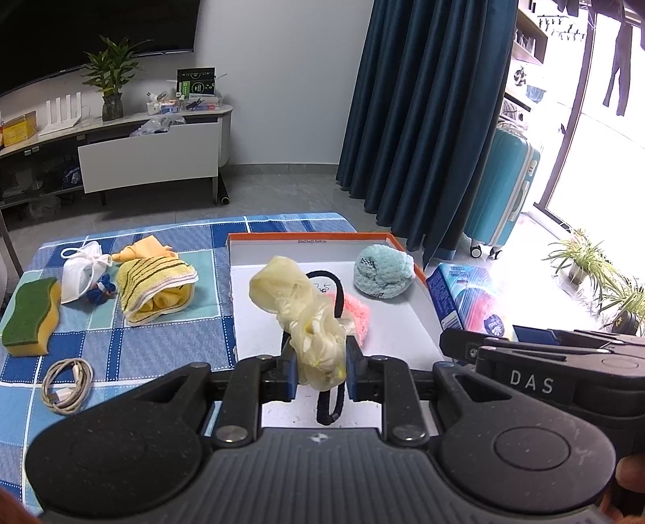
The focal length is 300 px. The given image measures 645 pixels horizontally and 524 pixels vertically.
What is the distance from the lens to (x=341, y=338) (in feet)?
0.416

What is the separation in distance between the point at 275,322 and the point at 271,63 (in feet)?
4.808

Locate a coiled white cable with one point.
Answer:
(66, 385)

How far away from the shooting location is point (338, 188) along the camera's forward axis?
1.639 metres

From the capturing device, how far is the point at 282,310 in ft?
0.473

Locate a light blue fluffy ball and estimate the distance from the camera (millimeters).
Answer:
[383, 271], 341 millimeters

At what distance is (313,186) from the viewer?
159.4cm

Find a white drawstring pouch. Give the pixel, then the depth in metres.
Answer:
[83,267], 0.256 metres

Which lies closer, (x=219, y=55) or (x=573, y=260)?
(x=219, y=55)

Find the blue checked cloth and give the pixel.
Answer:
(161, 347)

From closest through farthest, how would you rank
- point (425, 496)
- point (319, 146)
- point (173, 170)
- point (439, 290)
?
point (425, 496) → point (439, 290) → point (173, 170) → point (319, 146)

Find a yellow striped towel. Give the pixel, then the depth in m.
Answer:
(155, 288), 0.257 m

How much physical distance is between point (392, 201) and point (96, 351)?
1225 mm

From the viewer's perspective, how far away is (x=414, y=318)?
1.149ft

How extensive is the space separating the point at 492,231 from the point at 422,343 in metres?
1.132

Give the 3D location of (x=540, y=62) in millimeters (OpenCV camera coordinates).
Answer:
(1696, -1684, 1447)

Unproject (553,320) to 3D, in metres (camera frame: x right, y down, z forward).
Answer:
(1.003, 0.196, 1.038)

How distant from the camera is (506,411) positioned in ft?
0.198

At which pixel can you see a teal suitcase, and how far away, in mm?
(499, 201), 1116 mm

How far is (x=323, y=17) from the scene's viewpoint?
111.7 centimetres

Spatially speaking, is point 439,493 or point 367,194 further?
point 367,194

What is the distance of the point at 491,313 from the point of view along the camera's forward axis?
0.174 meters

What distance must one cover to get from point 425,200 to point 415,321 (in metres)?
0.856
